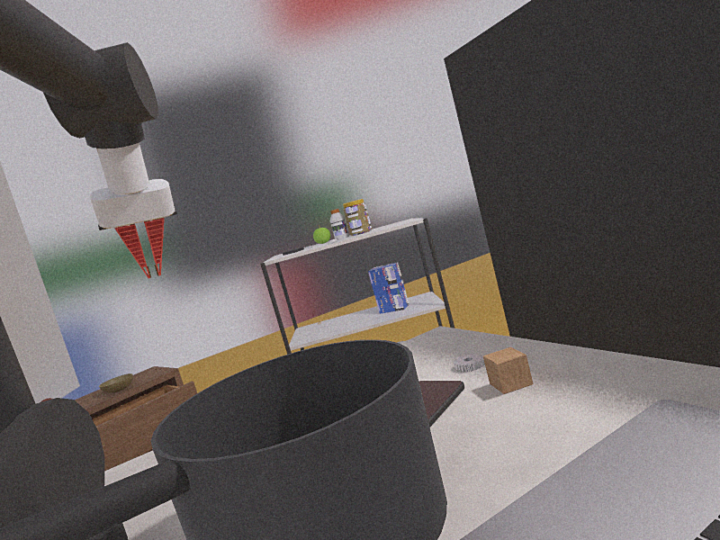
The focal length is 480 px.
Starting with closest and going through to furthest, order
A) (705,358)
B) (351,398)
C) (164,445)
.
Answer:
(164,445), (351,398), (705,358)

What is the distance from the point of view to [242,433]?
0.445 meters

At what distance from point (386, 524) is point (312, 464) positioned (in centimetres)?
6.6

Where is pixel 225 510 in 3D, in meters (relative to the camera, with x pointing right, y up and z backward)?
(-0.079, -0.141, -0.282)

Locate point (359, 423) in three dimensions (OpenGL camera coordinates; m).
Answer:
(0.000, -0.092, -0.288)

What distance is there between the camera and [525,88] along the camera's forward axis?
74.0 centimetres

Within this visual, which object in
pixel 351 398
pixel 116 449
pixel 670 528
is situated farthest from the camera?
pixel 116 449

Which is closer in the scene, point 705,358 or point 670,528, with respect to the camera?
point 670,528

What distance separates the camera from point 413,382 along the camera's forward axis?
337 millimetres

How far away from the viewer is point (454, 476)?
397 mm

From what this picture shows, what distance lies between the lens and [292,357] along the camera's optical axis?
18.37 inches

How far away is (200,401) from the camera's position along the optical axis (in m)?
0.417

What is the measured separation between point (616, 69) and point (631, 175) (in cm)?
13.7

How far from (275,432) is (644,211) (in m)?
0.540

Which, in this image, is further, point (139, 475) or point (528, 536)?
point (528, 536)

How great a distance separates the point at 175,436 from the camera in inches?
14.86

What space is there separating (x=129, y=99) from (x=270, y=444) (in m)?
0.493

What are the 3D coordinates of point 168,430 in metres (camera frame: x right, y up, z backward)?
(-0.147, -0.124, -0.371)

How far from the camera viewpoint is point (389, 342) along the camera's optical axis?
16.34 inches

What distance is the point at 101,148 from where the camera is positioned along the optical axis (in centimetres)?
69.9

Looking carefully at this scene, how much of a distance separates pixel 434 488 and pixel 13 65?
592 millimetres

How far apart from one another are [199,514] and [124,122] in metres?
0.577

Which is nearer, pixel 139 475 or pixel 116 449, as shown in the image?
pixel 139 475
